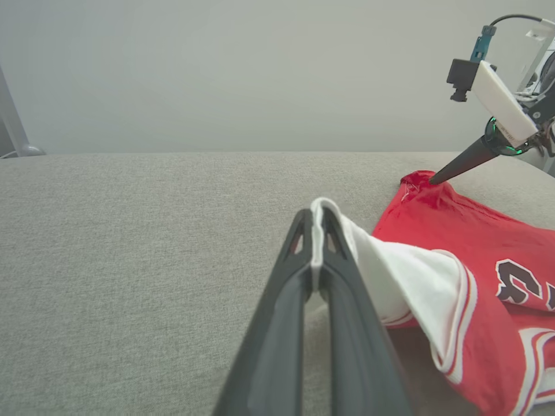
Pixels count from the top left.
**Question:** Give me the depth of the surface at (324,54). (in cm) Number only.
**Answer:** 57.0

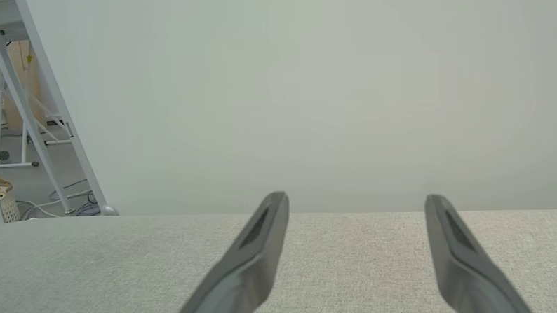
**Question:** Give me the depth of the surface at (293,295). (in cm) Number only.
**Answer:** 32.0

